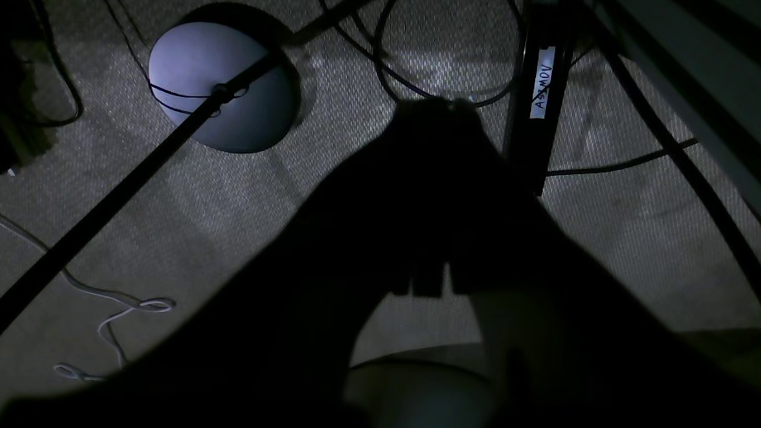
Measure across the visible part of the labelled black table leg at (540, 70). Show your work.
Physical size ≈ 6.4 cm
Edge pixels: (519, 68), (568, 74)
Apparent size = √((568 − 519)² + (74 − 68)²) = 49 px
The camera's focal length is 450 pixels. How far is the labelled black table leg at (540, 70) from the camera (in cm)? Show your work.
Distance from the camera = focal length × physical size ÷ apparent size = 450 × 6.4 ÷ 49 = 58.8 cm
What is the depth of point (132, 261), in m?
1.02
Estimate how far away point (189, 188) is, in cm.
88.4
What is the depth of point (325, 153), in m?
0.81
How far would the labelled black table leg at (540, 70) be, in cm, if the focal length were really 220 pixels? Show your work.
Distance from the camera = focal length × physical size ÷ apparent size = 220 × 6.4 ÷ 49 = 28.7 cm
